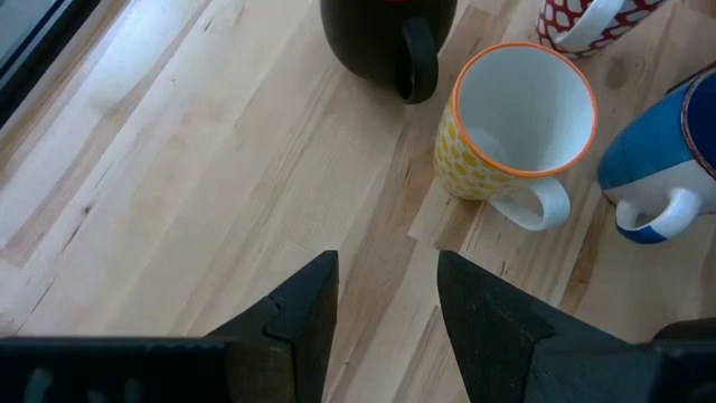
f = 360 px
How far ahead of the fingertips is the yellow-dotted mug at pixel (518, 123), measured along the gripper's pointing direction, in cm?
approx. 18.3cm
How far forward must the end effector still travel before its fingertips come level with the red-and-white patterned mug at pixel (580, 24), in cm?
approx. 17.0cm
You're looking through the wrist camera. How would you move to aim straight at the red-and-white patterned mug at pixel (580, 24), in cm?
13.5cm to the right, 8.7cm up
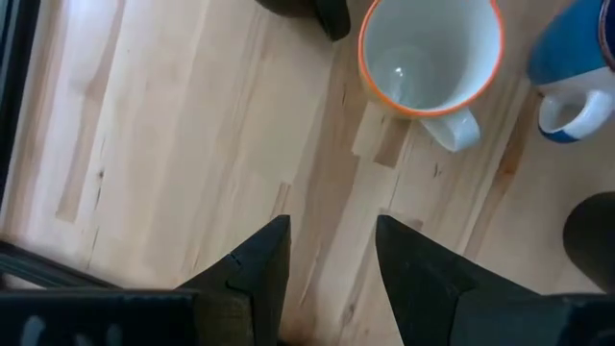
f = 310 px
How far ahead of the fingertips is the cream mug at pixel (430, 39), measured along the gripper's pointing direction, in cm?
approx. 17.9cm
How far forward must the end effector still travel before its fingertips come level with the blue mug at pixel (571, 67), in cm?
approx. 12.2cm
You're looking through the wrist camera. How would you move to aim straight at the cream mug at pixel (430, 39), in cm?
8.7cm to the right, 7.4cm up
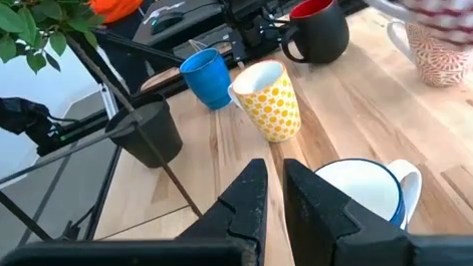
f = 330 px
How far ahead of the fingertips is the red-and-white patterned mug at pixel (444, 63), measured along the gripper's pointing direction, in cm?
approx. 33.6cm
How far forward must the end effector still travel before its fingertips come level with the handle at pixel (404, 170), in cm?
approx. 14.7cm
